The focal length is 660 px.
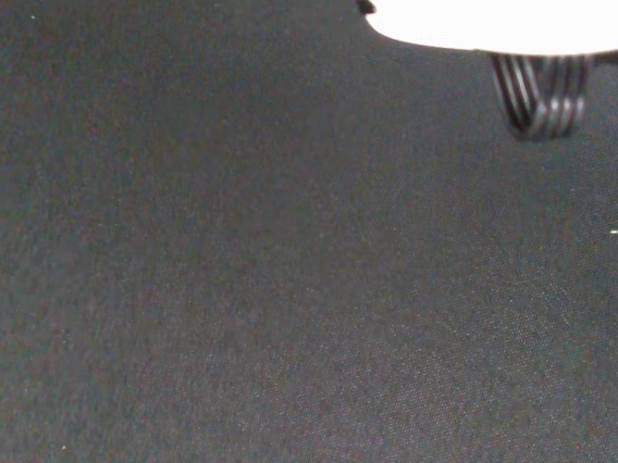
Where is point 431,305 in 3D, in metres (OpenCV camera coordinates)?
(0.036, 0.022, 0.198)

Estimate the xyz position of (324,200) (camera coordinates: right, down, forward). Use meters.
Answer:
(0.005, -0.009, 0.202)

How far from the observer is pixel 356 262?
0.658ft

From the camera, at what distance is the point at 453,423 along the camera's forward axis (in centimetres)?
19.7

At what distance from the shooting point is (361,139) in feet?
0.657

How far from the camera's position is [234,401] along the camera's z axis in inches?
8.06

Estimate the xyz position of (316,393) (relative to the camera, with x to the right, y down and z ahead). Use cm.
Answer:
(0.2, 4.9, 20.2)

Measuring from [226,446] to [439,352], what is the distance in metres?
0.071

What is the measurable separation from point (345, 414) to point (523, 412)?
0.051m

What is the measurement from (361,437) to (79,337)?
9.3 cm

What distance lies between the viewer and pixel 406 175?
0.652ft

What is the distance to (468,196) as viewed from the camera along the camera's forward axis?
0.197 meters

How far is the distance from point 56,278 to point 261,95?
8.7cm

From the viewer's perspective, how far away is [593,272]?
7.59 inches

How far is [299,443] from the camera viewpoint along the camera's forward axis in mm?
202

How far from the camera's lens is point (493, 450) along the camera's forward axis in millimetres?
196

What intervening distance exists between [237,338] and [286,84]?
0.080m
